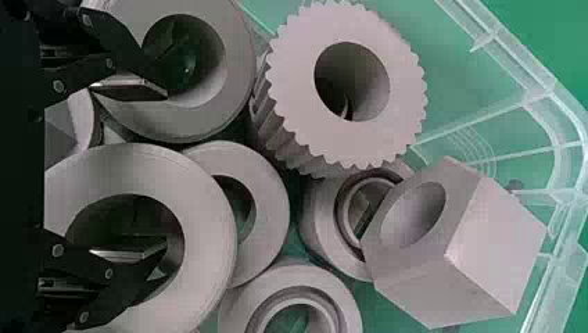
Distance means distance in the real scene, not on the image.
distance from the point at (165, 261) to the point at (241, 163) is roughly 0.076m
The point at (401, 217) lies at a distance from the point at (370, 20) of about 0.128m.
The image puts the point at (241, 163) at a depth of 0.202m.
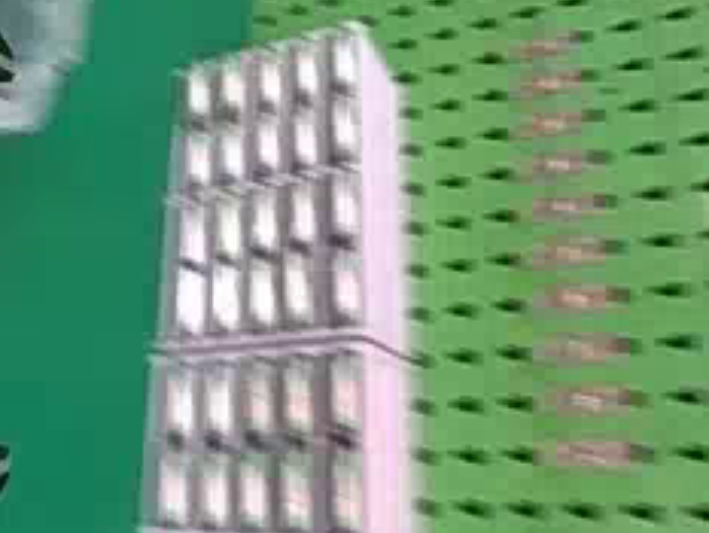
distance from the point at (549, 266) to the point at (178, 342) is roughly 0.386m
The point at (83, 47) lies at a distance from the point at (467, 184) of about 0.428m.
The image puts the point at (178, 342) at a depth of 0.645m.
